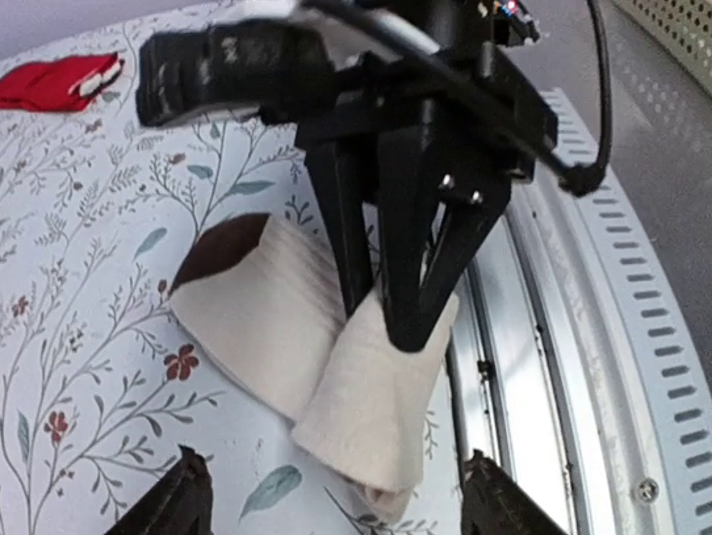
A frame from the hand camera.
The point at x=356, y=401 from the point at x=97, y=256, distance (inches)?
Approx. 7.3 inches

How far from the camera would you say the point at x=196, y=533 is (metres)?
Approx. 0.082 metres

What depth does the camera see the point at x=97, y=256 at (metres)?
Approx. 0.234 metres

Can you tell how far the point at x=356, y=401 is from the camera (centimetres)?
Approx. 13.9 centimetres

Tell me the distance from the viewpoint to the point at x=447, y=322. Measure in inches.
Approx. 7.1 inches

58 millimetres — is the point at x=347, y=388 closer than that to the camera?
No

